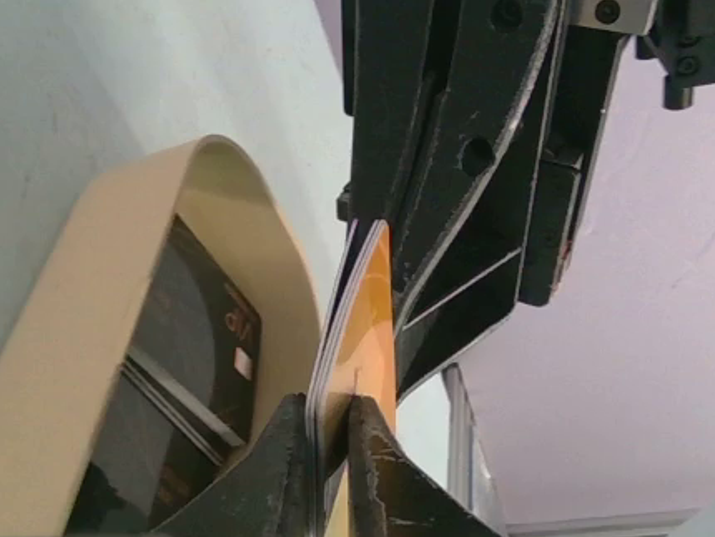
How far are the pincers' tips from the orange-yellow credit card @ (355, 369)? 10 mm.
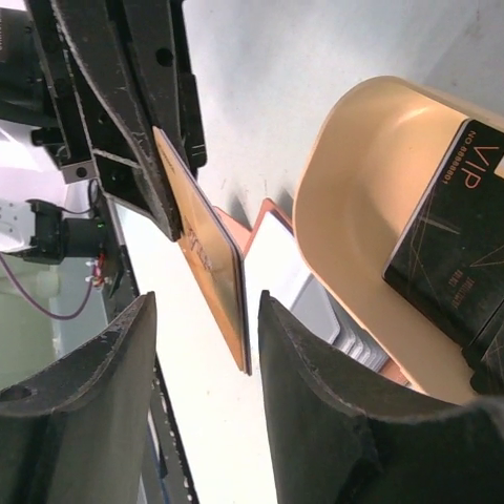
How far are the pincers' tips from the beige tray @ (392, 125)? 156 mm.
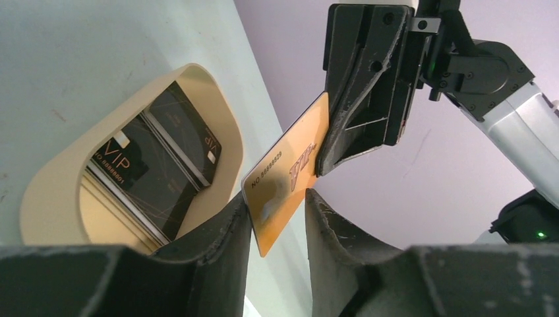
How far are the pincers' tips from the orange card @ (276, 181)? 12 mm.
